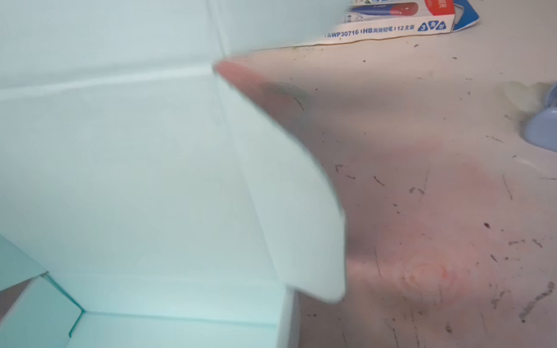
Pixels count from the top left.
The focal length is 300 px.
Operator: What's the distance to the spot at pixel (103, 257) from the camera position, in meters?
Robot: approximately 0.146 m
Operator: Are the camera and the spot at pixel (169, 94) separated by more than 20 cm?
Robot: no
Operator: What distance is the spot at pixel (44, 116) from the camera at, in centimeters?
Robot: approximately 9.1 cm
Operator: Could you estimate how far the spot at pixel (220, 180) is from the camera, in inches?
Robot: approximately 3.7 in
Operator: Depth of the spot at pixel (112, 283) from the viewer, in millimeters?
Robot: approximately 163 mm
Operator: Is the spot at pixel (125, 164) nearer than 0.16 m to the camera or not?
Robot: yes
